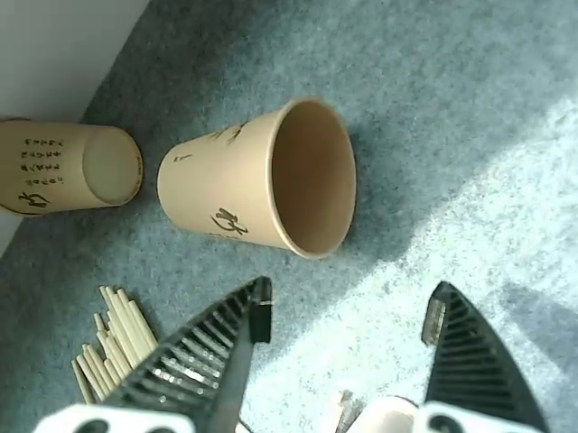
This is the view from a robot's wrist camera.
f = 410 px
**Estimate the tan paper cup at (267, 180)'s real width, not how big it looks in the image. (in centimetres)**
6.1 cm

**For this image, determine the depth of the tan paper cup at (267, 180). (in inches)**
6.2 in

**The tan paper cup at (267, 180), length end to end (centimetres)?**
10.0 cm

